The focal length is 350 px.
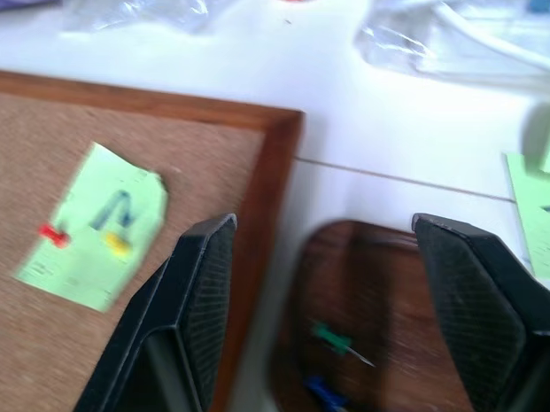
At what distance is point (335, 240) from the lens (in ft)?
0.525

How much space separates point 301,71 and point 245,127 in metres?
0.065

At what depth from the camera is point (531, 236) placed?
16.2 cm

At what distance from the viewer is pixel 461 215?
17.1 centimetres

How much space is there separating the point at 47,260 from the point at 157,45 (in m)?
0.169

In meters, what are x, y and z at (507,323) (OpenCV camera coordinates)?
(0.041, 0.021, 0.061)

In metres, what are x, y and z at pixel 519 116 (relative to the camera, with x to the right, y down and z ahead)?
(0.141, -0.052, 0.200)

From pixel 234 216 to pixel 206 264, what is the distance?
0.035m

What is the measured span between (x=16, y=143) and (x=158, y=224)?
11.3 cm

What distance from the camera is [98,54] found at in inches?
9.70

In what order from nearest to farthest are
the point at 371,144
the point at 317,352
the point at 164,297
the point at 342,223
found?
1. the point at 164,297
2. the point at 317,352
3. the point at 342,223
4. the point at 371,144

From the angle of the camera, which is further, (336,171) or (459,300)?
(336,171)

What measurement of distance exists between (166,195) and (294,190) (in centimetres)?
6.5

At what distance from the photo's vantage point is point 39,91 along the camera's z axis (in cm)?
22.2

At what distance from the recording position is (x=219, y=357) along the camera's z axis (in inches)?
3.10

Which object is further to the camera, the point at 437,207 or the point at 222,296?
the point at 437,207

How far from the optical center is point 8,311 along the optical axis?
14.8 cm

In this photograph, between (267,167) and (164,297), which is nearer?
(164,297)

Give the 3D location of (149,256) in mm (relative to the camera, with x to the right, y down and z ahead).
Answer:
(-58, 23, 159)

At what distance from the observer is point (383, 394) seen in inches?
5.05

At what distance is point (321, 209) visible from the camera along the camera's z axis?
0.562 ft

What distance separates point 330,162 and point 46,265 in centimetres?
14.9

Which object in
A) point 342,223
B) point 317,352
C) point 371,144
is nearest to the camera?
point 317,352
